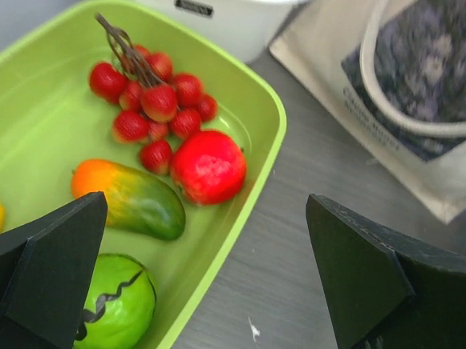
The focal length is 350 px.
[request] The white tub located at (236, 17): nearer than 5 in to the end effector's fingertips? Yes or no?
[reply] No
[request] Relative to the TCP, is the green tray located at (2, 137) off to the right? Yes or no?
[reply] No
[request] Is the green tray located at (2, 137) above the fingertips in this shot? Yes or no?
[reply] Yes.
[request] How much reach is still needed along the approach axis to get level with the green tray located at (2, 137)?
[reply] Still 17.1 cm.
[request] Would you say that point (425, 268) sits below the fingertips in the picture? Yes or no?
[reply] Yes.
